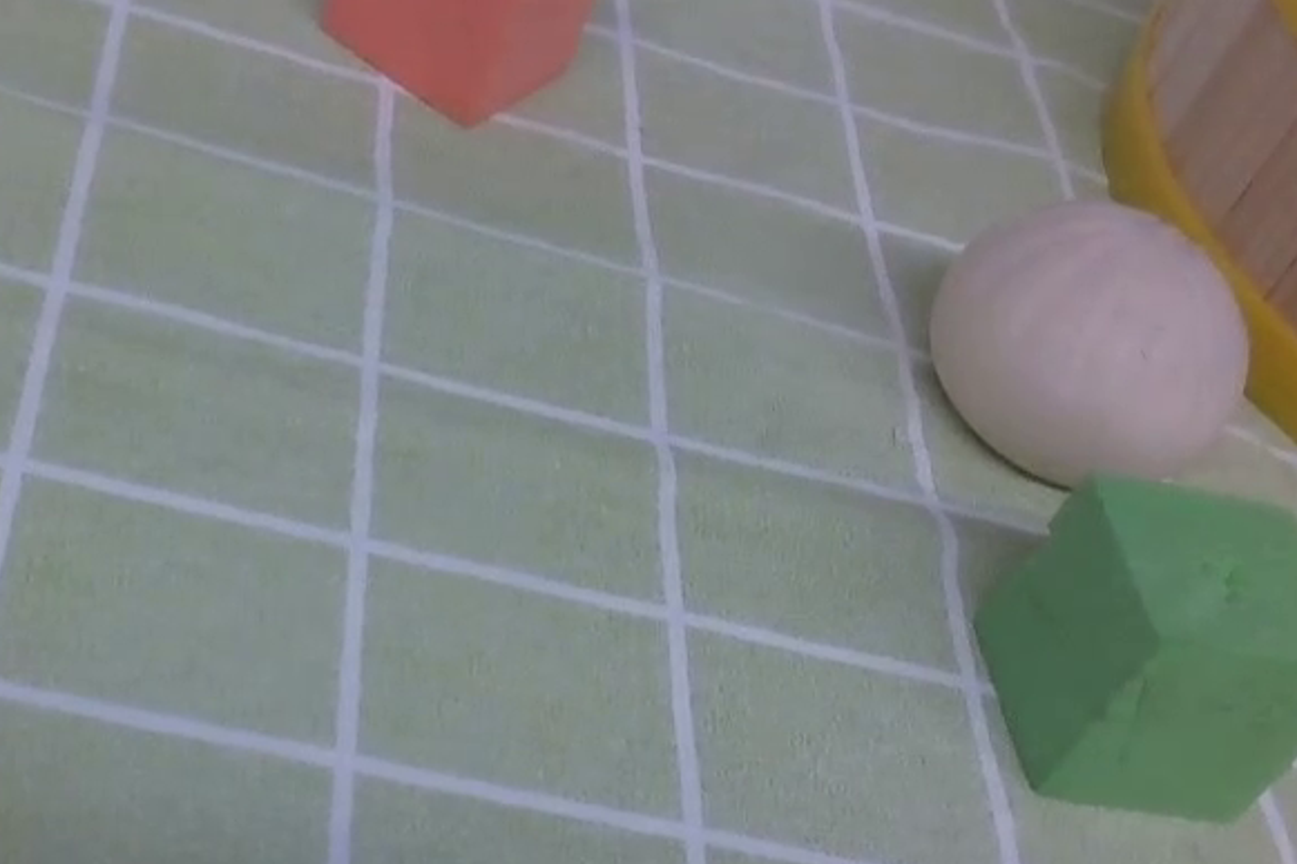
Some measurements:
**Guess how far the green cube is from the lens.**
The green cube sits 10.9 inches from the camera.

**Could you tell me whether the green cube would fit into a gap 4 inches wide?**
yes

